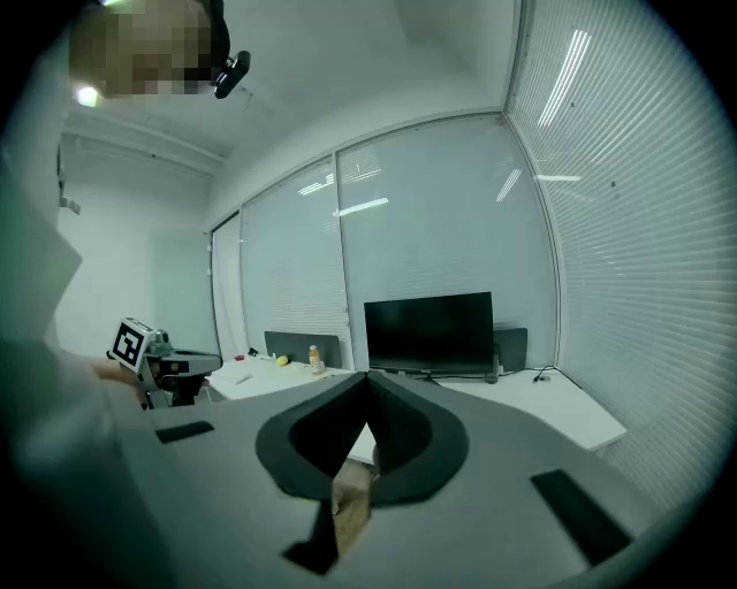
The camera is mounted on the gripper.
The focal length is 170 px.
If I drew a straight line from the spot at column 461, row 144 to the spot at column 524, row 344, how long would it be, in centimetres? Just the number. 121.7
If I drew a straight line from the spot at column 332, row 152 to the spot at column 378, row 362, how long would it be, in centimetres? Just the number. 152.4
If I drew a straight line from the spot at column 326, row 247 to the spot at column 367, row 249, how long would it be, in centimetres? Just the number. 30.6
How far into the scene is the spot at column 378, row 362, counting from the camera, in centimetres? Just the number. 87.5
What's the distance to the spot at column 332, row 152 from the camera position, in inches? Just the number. 44.5
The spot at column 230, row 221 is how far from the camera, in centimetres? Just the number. 172.6
